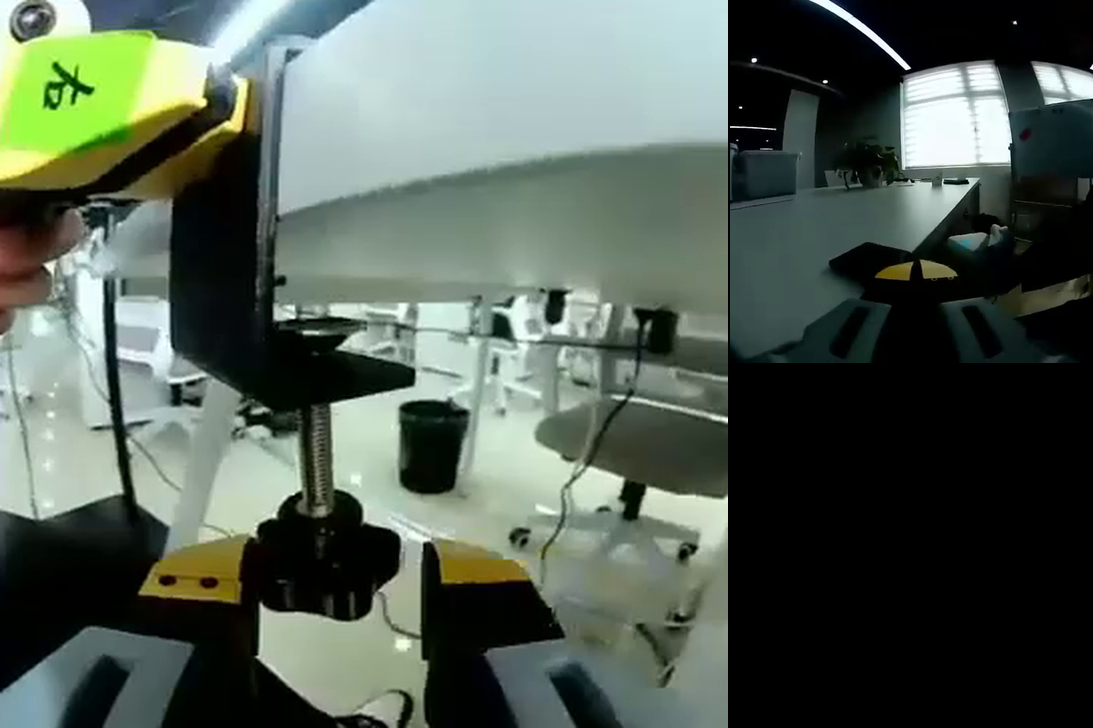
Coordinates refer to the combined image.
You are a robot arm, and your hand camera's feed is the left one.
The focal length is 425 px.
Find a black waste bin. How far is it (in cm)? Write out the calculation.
Pixel: (432, 441)
Edges: (400, 445), (462, 448)
Span in the image = sqrt((462 - 400)**2 + (448 - 445)**2) = 62 px
Real span ~ 20.5 cm
Distance = focal length * real span / span in the image = 425 * 20.5 / 62 = 140.5 cm
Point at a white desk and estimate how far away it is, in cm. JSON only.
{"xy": [590, 157], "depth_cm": 2.3}
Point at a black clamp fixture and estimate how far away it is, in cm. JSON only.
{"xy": [217, 275], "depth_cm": 6.6}
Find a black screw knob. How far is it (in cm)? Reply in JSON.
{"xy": [325, 552], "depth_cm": 8.9}
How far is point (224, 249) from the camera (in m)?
0.064
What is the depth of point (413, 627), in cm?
73.1
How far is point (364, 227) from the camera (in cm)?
6.0
